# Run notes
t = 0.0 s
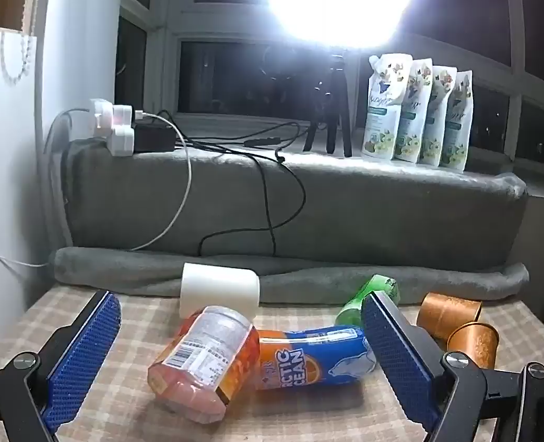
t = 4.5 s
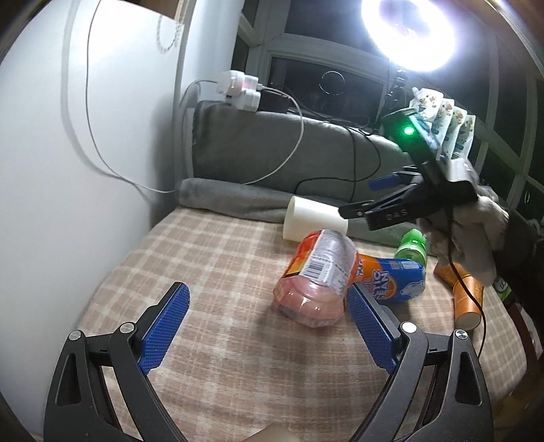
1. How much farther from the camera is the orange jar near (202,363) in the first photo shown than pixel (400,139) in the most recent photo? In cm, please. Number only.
8.6
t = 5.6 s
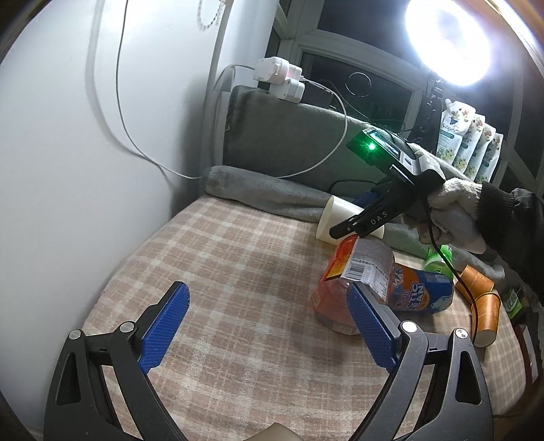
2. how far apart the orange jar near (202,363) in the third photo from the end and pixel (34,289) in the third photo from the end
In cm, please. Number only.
37.7
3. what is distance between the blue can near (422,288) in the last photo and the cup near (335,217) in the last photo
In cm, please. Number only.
15.8
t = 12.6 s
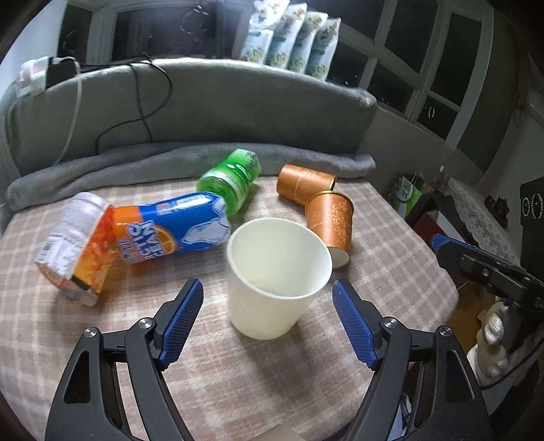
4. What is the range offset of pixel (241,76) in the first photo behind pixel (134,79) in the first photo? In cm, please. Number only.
14.7
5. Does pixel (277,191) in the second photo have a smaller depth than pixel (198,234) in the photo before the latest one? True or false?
False
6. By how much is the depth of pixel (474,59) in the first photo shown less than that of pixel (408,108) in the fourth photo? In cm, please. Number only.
27.9
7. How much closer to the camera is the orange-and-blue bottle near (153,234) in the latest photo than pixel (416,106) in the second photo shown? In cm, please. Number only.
25.4
